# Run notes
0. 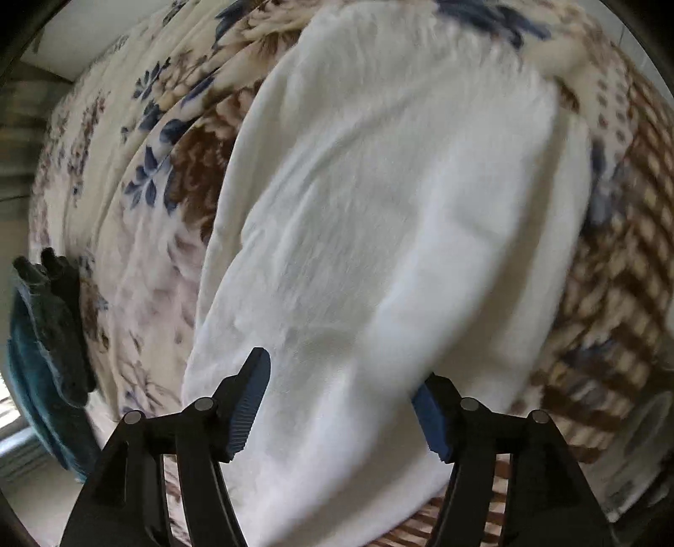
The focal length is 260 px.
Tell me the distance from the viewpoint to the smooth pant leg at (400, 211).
About 11.4 cm from the camera.

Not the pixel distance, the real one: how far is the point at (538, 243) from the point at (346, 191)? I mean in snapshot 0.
It's about 9.6 cm.

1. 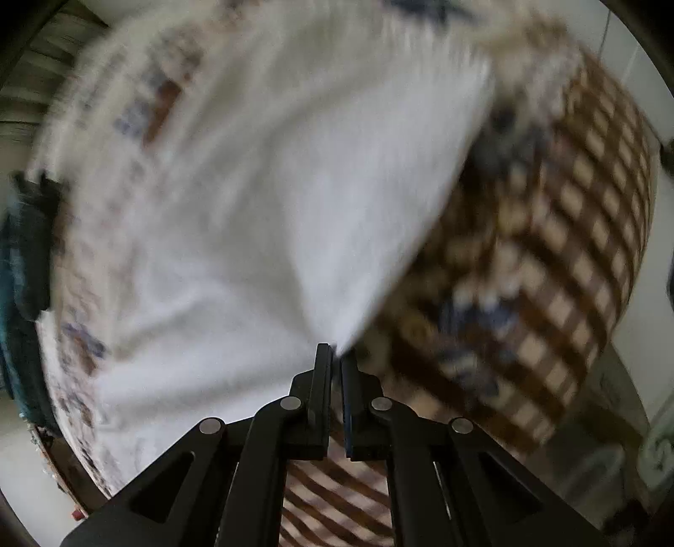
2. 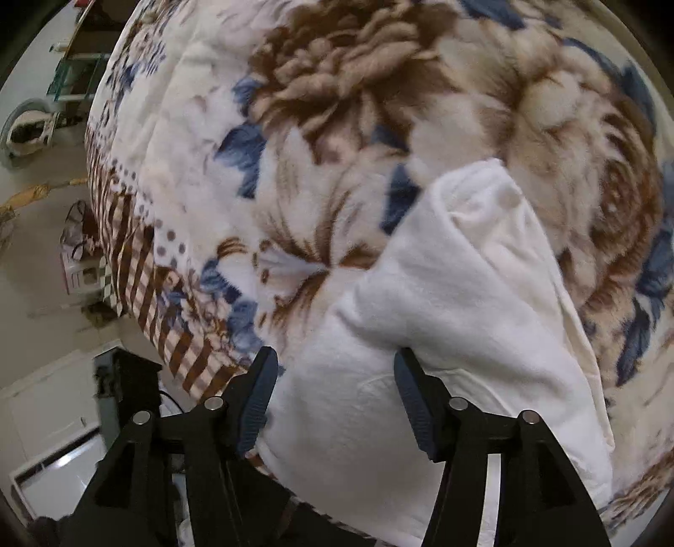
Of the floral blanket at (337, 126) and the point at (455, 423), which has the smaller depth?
The point at (455, 423), by the look of it.

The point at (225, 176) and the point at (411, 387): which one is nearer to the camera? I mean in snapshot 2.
It looks like the point at (411, 387) is nearer.

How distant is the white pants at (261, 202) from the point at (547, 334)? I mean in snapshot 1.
About 15.7 cm apart.

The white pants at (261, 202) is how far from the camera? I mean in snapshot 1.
Depth: 12.9 cm.

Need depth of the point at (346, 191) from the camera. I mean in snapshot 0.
I'd estimate 12.0 cm.

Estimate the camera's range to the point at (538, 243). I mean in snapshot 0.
I'd estimate 9.2 cm.

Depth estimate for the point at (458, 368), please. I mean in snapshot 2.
11.6 cm or so.

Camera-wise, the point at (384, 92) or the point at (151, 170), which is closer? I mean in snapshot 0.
The point at (384, 92) is closer.

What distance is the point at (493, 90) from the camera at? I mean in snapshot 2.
I'd say 9.6 cm.

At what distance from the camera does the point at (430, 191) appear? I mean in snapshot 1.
Roughly 10.1 cm.

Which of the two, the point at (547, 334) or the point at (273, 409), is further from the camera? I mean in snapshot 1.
Looks like the point at (547, 334).

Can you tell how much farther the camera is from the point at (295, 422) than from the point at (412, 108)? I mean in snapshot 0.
3.7 cm, approximately.

